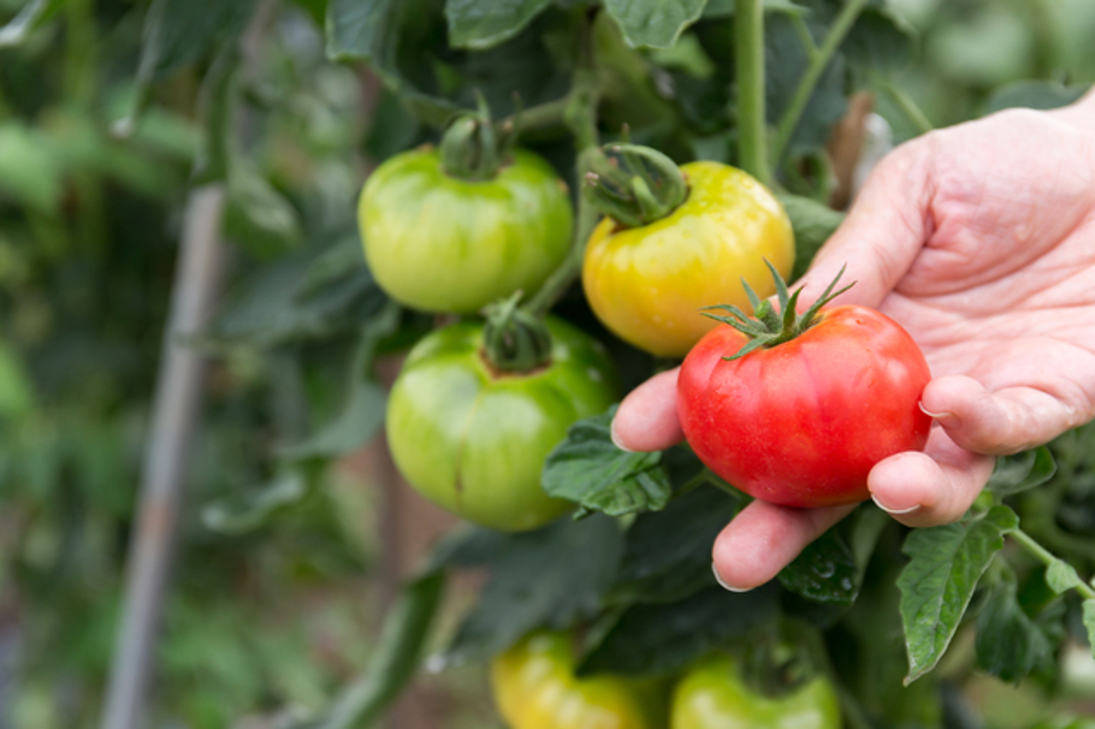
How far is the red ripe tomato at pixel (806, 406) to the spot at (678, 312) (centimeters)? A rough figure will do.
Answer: Straight line: 7 cm.
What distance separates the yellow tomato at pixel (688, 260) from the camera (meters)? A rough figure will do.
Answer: Depth: 0.40 m.
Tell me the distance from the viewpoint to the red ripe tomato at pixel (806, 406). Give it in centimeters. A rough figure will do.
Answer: Looks like 35 cm.
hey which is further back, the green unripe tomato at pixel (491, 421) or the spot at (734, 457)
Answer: Probably the green unripe tomato at pixel (491, 421).
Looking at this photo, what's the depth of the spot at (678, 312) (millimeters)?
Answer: The spot at (678, 312) sits about 407 mm away.
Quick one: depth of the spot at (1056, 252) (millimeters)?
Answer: 447 mm, roughly.
